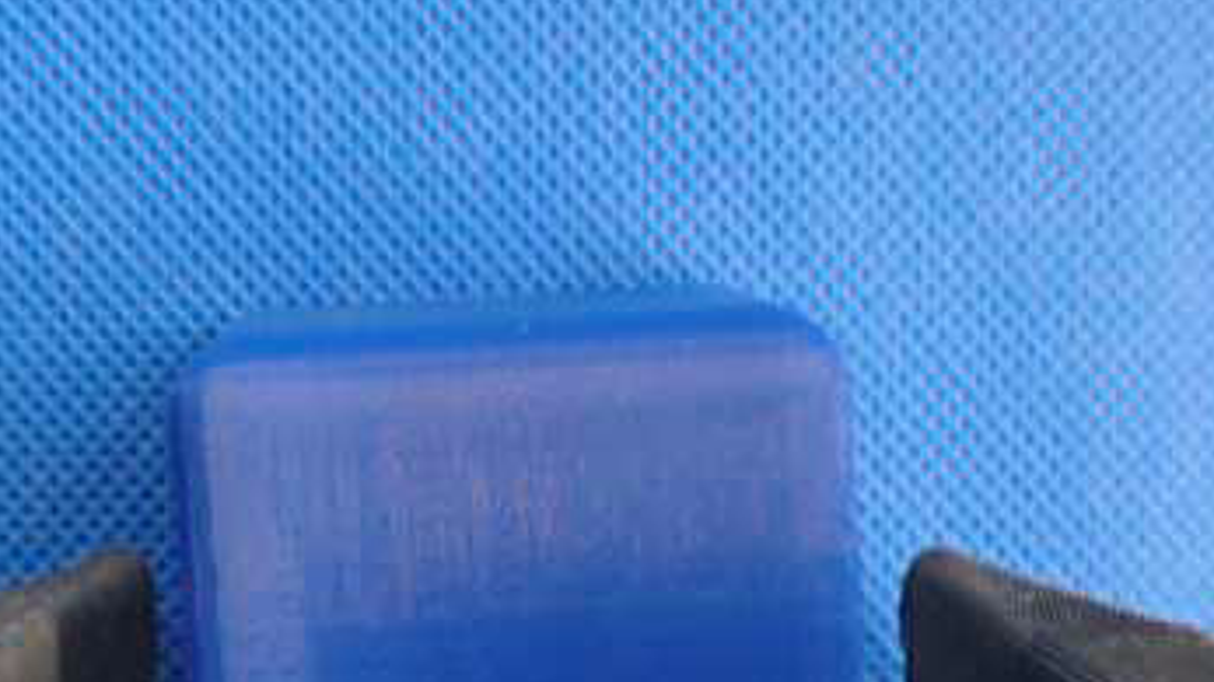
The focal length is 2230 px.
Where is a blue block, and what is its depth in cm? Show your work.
Pixel: (526, 641)
Edge pixels: (190, 666), (863, 614)
Size in pixels = √((863 - 190)² + (666 - 614)²) = 675 px
Real size ≈ 4.2 cm
Distance from the camera = focal length · real size / size in pixels = 2230 · 4.2 / 675 = 13.9 cm
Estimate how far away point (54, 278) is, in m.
0.171
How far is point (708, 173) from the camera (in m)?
0.173
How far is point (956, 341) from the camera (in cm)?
17.5
